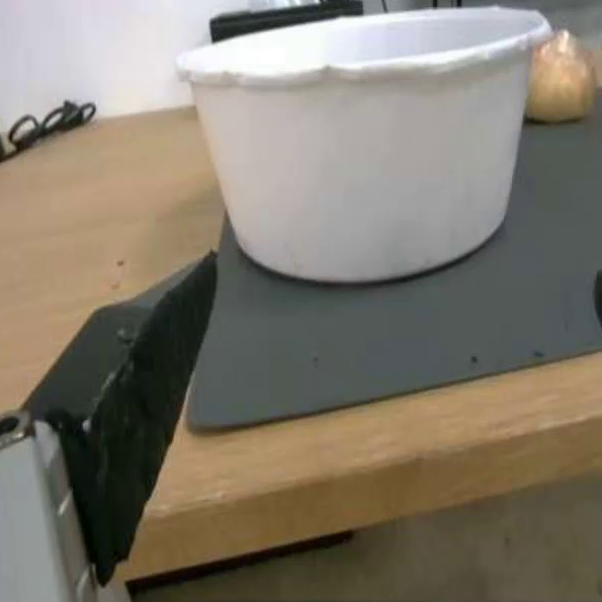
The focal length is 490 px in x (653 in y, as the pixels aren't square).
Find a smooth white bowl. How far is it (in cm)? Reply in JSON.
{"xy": [366, 150], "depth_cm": 22.8}
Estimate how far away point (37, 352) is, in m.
0.25
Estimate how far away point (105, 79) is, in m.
0.71
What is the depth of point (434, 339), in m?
0.23
